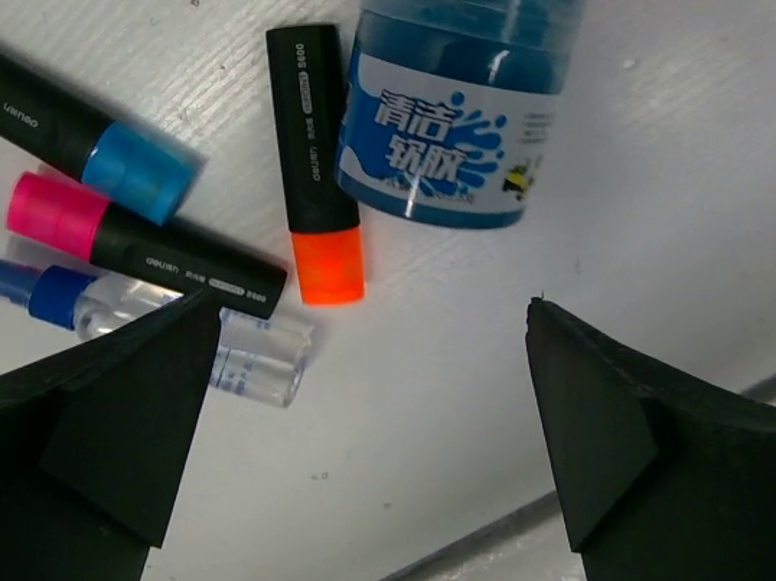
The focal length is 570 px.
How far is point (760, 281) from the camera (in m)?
0.245
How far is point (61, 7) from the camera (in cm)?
19.2
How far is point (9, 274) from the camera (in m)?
0.213
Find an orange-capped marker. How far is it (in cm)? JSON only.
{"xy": [303, 54], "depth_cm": 19.0}
